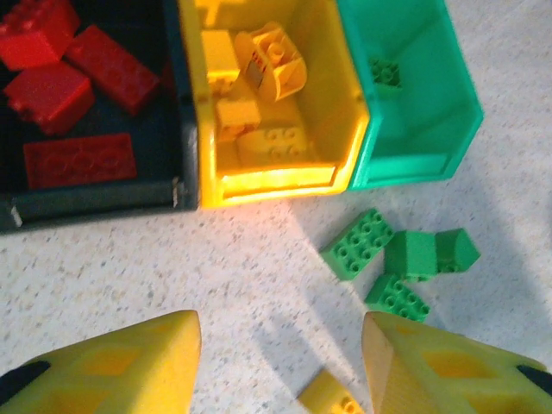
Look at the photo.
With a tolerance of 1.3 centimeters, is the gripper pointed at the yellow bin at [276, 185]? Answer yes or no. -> no
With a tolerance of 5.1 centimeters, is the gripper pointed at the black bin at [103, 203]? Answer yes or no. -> no
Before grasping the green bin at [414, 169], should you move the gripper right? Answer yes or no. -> yes
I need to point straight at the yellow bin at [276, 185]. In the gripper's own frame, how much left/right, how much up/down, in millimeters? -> The gripper should go 4 millimeters to the left and 27 millimeters down.
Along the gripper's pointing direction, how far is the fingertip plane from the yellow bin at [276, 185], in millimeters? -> Around 164 millimeters to go.
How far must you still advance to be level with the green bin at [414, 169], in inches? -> 8.5 inches from the fingertips.
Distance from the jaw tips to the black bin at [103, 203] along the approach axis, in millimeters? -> 118 millimeters more.
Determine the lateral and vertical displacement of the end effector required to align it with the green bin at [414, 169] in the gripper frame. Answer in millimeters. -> The sideways and vertical offset from the gripper's axis to the green bin at [414, 169] is 118 millimeters to the right and 33 millimeters down.
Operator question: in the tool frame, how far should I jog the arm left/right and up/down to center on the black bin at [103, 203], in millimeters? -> The sideways and vertical offset from the gripper's axis to the black bin at [103, 203] is 111 millimeters to the left and 21 millimeters down.
